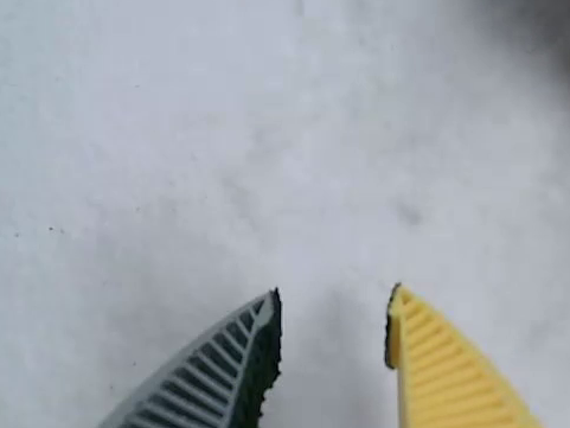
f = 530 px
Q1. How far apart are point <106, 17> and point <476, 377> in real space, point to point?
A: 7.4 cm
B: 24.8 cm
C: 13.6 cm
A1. B

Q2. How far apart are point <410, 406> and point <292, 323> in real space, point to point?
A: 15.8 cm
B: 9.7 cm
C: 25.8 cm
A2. B

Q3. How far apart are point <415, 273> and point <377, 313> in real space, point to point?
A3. 1.9 cm.

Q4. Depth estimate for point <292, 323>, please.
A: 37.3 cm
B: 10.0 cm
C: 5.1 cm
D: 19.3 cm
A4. D

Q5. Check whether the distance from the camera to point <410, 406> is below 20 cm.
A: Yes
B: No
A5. A

